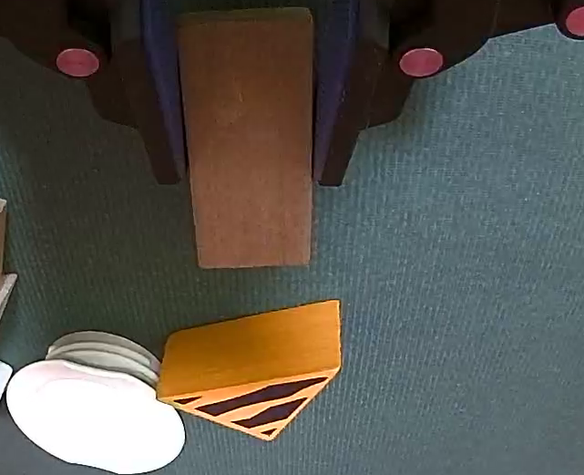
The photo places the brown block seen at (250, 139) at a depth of 5 in.
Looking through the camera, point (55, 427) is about 7 in away.
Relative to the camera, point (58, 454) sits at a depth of 8 in.
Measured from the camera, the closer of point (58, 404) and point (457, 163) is point (457, 163).
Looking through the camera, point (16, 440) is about 9 in away.
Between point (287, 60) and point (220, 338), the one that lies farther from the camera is point (220, 338).
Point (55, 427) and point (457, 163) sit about 6 in from each other.
